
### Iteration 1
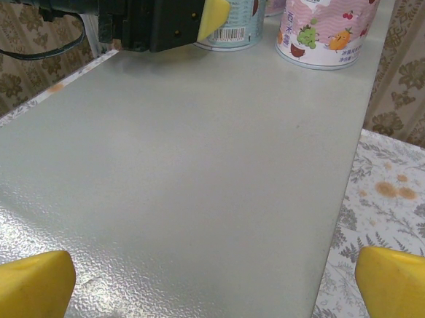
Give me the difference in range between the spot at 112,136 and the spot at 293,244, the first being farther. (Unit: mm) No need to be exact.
47

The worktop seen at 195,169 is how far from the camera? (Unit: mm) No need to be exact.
161

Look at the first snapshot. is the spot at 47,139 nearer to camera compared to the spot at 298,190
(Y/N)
N

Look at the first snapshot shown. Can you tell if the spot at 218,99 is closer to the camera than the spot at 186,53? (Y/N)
Y


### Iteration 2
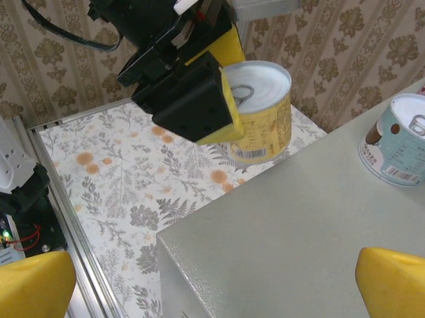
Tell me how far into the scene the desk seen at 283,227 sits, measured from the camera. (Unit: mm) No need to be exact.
244


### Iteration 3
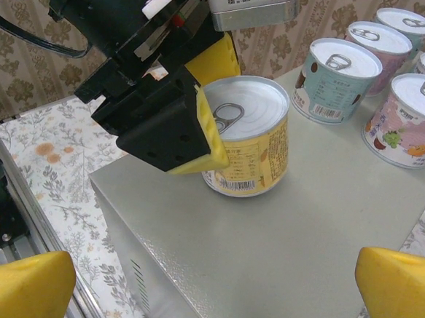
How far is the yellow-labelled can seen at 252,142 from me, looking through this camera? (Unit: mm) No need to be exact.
182

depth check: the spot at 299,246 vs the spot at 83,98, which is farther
spot at 299,246

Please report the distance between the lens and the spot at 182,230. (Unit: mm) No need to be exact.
211

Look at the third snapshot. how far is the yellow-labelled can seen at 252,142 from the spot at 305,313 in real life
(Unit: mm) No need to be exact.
116

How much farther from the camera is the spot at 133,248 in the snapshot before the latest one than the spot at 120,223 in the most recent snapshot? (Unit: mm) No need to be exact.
339

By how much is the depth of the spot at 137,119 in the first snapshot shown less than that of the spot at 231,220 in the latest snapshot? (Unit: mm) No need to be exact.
32

